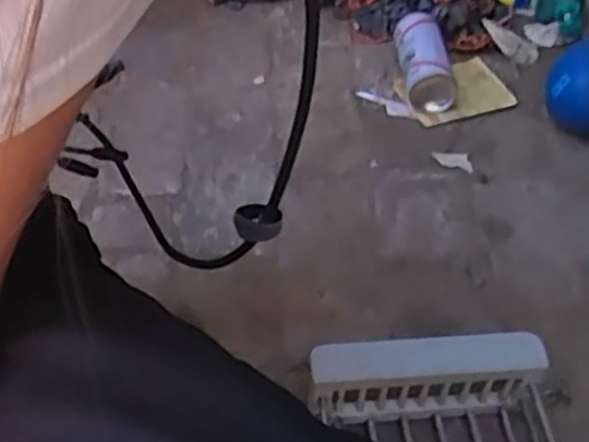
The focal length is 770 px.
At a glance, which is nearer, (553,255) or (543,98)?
(553,255)

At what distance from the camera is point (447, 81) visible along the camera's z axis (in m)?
1.05

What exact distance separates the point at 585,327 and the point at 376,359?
0.27 meters

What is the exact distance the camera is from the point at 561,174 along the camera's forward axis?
3.471ft

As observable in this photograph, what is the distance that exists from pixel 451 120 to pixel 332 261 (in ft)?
1.06

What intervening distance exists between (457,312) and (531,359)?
0.16 meters

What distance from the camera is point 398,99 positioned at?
111.8 centimetres

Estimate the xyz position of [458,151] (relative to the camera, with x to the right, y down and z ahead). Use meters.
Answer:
(0.224, -0.096, 1.067)

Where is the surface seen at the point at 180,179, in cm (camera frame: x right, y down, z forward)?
(-15.0, -5.5, 99.9)

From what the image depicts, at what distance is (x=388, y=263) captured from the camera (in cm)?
89.1

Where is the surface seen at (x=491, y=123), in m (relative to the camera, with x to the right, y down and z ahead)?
(0.277, -0.137, 1.099)

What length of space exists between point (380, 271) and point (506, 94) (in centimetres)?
41.0

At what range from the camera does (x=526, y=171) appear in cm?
103.7

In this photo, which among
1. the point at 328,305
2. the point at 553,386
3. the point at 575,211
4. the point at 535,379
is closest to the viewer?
the point at 535,379

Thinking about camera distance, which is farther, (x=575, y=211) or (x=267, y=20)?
(x=267, y=20)

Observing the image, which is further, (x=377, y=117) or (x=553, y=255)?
(x=377, y=117)

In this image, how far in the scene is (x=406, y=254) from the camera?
0.91 m

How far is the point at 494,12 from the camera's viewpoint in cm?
128.6

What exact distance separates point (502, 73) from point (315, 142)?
369 mm

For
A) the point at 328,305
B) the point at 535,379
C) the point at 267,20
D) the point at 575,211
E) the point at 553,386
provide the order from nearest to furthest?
the point at 535,379, the point at 553,386, the point at 328,305, the point at 575,211, the point at 267,20

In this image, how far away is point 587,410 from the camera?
2.641ft

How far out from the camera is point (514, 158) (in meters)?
1.06

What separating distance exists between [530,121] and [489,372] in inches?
21.17
